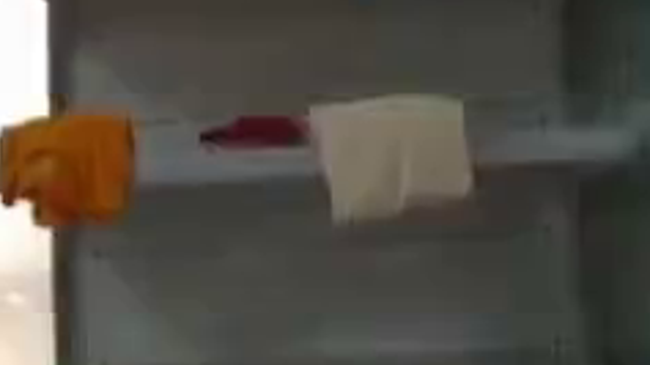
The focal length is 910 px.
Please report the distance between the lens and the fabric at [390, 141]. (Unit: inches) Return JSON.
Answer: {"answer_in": 47.4}
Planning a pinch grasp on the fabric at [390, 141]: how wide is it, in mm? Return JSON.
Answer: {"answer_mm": 195}
